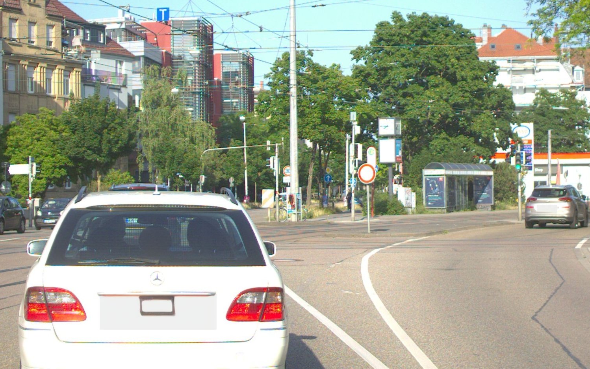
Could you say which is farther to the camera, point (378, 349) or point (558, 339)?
point (558, 339)

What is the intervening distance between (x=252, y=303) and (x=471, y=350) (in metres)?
5.20

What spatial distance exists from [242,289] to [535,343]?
6.09m

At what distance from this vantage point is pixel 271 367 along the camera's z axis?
7965 millimetres

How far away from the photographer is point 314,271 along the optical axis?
77.7 ft

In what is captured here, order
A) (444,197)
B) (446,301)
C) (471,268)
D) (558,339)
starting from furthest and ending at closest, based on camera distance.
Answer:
(444,197) → (471,268) → (446,301) → (558,339)

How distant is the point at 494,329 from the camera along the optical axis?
14715 millimetres

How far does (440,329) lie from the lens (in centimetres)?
1467

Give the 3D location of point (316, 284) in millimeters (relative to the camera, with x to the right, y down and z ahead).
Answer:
(326, 1529, 20795)

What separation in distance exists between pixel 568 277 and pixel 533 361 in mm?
10989

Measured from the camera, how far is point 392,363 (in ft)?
38.6

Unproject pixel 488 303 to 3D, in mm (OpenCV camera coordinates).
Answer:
(2575, 1571, 17947)

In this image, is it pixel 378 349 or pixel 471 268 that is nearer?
pixel 378 349

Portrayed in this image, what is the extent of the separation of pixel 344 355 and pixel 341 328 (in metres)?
2.27

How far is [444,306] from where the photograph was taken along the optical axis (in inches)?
679

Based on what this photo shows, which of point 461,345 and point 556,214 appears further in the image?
point 556,214

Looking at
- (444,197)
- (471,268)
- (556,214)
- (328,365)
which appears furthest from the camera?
(444,197)

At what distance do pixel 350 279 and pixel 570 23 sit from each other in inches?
1098

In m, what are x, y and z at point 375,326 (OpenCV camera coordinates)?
(0.88, 1.55, 14.80)

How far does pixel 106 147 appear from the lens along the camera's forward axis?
79.2 meters

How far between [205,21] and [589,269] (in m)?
11.6

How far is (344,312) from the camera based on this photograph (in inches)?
641

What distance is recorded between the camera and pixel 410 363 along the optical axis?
38.5 ft
